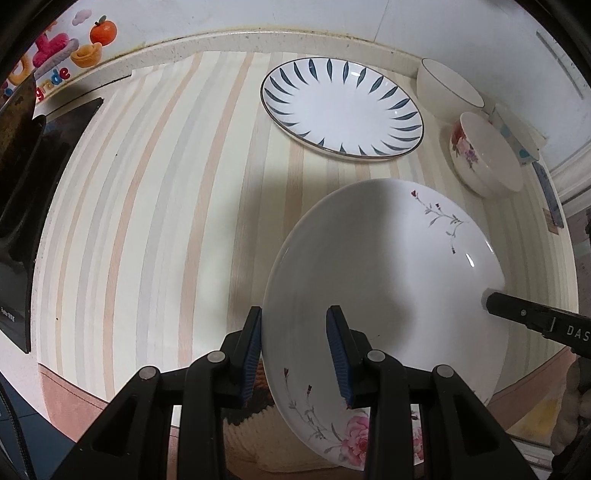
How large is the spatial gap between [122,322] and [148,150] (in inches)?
6.79

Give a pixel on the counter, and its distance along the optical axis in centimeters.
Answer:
(158,220), 17.7 centimeters

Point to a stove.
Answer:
(26, 220)

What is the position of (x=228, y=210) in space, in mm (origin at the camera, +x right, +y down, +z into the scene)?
(-55, -25, 185)

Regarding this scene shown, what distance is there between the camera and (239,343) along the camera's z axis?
0.270ft

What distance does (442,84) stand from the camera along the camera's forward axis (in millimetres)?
202

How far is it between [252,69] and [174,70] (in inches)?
4.95

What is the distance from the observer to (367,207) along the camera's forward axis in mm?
144

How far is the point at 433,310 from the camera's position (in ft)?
0.507

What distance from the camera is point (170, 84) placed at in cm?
23.8

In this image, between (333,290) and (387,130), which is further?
(387,130)

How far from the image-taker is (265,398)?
0.463 feet

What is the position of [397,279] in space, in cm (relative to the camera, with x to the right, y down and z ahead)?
(7.6, 2.9, 16.0)

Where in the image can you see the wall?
(330, 15)

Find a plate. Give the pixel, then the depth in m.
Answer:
(384, 281), 0.158 m

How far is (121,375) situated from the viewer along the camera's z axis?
0.133m

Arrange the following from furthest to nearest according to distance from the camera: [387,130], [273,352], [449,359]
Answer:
[387,130] → [449,359] → [273,352]

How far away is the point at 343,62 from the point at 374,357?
312 mm

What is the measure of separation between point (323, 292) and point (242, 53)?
0.352 metres

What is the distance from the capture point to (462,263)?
152mm

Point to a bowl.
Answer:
(483, 152)

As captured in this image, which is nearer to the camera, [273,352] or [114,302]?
[273,352]
